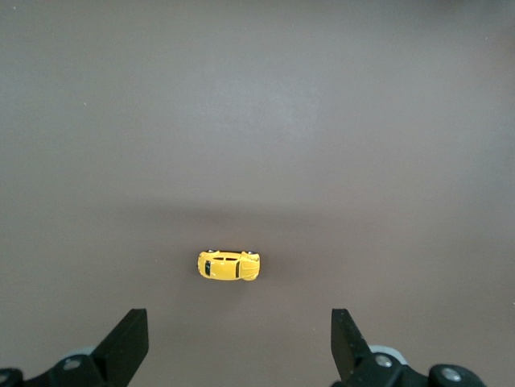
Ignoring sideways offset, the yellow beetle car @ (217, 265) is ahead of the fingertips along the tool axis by 340mm.
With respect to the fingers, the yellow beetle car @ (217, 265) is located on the left.
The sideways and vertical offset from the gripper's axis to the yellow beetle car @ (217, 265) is 60mm left and 80mm down.
